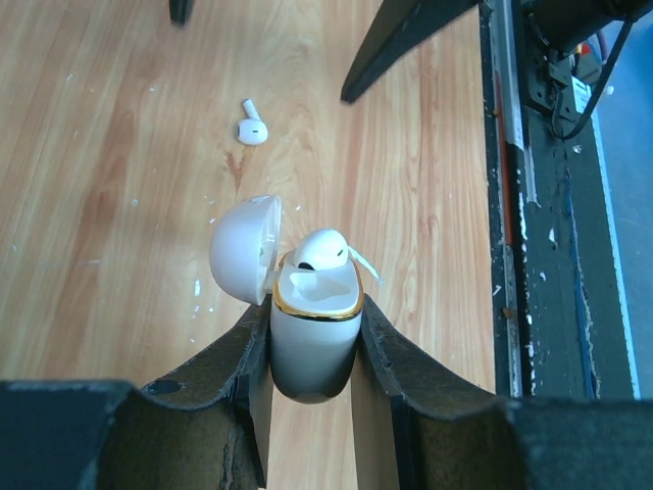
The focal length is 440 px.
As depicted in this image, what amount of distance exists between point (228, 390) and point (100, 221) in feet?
0.574

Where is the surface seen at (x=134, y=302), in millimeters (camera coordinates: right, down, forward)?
(-94, 28, 212)

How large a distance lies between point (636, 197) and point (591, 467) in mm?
533

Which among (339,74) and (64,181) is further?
(339,74)

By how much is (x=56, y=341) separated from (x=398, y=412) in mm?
184

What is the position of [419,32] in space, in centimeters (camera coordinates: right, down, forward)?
(3.6, -8.1, 16.9)

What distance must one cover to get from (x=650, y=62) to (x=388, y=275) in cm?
54.4

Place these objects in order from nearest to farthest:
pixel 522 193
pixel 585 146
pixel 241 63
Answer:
pixel 241 63 → pixel 522 193 → pixel 585 146

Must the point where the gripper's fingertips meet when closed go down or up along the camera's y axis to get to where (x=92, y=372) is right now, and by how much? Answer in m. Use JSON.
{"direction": "down", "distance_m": 0.039}

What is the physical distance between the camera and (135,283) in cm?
21.5

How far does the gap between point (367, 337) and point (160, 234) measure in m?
0.158

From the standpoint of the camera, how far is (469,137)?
1.199ft

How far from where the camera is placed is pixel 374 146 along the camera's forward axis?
314 mm

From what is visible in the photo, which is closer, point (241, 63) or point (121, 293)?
point (121, 293)

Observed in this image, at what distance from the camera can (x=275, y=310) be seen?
101 mm

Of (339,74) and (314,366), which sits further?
(339,74)

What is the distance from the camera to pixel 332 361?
10.1 cm

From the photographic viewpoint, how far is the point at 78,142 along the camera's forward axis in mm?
220

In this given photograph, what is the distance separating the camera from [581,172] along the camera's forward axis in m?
0.426

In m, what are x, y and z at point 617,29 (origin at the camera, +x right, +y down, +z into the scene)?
(0.348, -0.258, 0.531)

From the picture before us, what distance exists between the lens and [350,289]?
11.0 centimetres

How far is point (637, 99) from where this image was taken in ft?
1.747

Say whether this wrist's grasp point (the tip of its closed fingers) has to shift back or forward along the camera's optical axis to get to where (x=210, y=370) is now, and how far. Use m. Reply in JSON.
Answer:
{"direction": "back", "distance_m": 0.066}

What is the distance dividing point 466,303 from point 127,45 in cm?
27.1

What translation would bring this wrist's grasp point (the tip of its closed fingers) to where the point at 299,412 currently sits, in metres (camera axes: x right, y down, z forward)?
(-0.011, 0.071, 0.086)

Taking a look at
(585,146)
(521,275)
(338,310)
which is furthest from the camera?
(585,146)

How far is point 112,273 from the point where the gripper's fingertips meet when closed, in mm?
117
